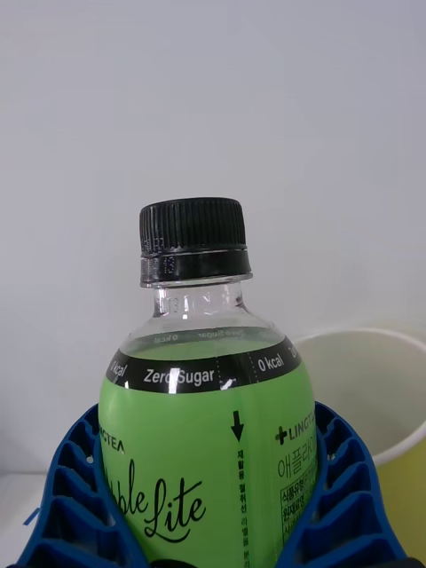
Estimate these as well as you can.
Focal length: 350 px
[request] How far from the camera would you say the black-capped bottle at column 209, row 425 is?
A) 4 centimetres B) 8 centimetres
[reply] B) 8 centimetres
[request] is point column 30, row 371 closer than 30 centimetres to the camera
A) Yes B) No
[reply] B) No
[request] Point column 136, row 12 vs point column 59, row 258: is the first one nearer the camera?
A) Yes B) No
[reply] A) Yes
[request] i need the depth for point column 303, row 126
A) 16 centimetres B) 7 centimetres C) 70 centimetres D) 33 centimetres
[reply] D) 33 centimetres
[request] Find the distance between point column 344, row 272 and the camera.
A) 37 centimetres B) 21 centimetres
[reply] A) 37 centimetres
[request] In three-dimensional space, how far apart are point column 356, row 276 and the black-capped bottle at column 209, row 425?
A) 33 centimetres B) 67 centimetres
[reply] A) 33 centimetres
[request] What's the depth to point column 356, row 276?
A) 10 centimetres B) 16 centimetres C) 37 centimetres D) 24 centimetres
[reply] C) 37 centimetres
[request] Guess how far point column 138, row 74 is from the lens.
A) 22 centimetres B) 36 centimetres C) 13 centimetres D) 8 centimetres
[reply] B) 36 centimetres
